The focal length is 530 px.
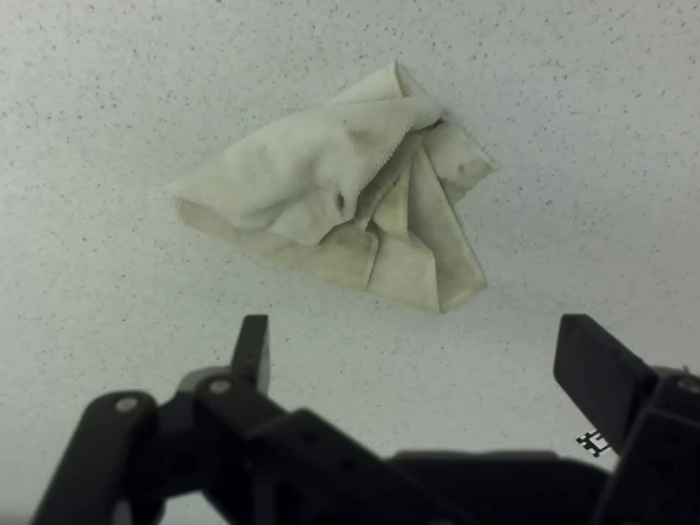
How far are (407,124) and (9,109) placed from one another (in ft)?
0.755

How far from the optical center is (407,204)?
0.353 metres

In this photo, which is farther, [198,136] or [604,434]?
[198,136]

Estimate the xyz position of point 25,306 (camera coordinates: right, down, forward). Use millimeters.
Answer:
(-230, 31, 362)

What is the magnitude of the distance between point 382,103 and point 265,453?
0.838 feet

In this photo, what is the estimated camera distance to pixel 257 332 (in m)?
0.142

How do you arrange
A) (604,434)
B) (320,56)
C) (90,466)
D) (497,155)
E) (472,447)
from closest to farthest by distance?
1. (90,466)
2. (604,434)
3. (320,56)
4. (497,155)
5. (472,447)

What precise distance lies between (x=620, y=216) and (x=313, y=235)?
214 mm

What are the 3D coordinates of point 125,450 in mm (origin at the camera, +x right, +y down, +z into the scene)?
(-40, 33, 92)

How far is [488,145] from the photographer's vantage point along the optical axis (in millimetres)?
346

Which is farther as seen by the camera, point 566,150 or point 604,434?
point 566,150

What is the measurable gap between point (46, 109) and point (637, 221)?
389 millimetres

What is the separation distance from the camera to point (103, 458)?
90 millimetres

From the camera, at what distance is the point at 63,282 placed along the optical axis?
357mm

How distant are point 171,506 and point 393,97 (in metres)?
0.431

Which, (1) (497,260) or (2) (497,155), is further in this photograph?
(1) (497,260)

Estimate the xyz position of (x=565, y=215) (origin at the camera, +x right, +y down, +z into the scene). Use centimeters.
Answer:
(14.6, -3.2, 37.8)

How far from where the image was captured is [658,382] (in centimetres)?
12.5

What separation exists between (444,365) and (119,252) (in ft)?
0.875

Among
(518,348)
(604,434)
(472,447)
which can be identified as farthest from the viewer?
(472,447)

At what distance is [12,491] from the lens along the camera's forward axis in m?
0.464

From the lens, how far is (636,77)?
33.3 cm

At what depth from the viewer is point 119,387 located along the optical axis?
1.359ft
